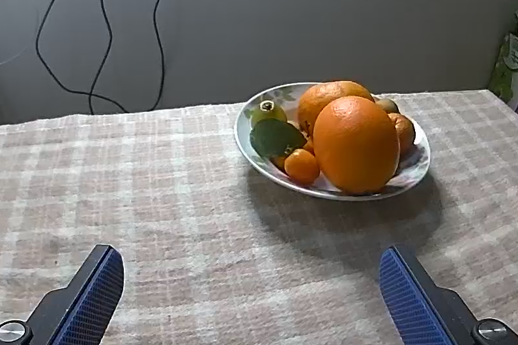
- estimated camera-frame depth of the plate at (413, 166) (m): 0.328
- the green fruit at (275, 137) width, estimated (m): 0.039
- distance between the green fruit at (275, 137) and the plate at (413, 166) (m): 0.124
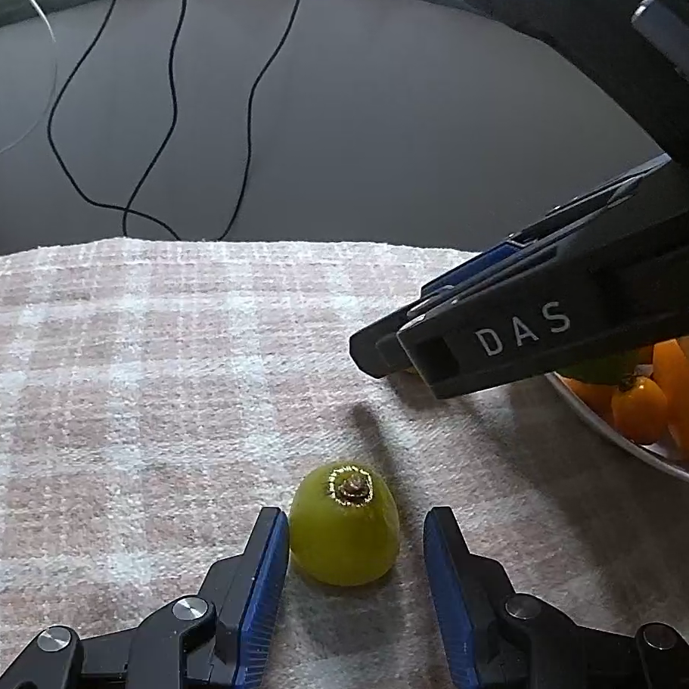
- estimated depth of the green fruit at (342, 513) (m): 0.114
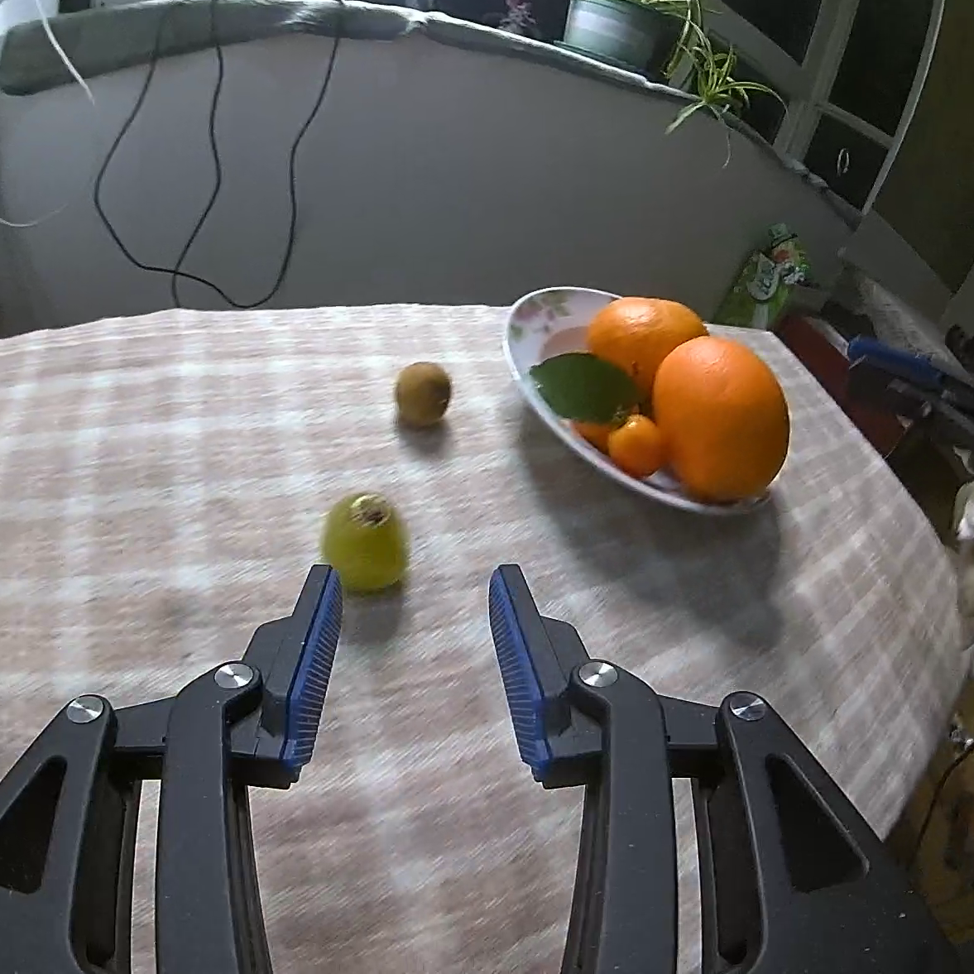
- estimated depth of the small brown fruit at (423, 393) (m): 0.230
